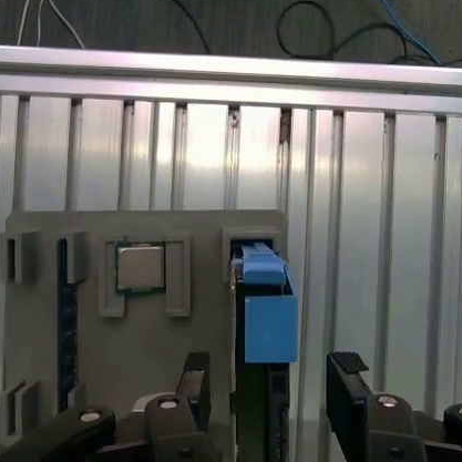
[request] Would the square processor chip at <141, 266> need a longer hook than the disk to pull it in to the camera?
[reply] yes
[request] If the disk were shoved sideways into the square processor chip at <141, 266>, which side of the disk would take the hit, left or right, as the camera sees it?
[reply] left
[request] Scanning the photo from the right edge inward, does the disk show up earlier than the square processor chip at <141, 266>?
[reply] yes
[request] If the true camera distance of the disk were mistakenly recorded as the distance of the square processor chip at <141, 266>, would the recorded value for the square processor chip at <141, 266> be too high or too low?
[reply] too low
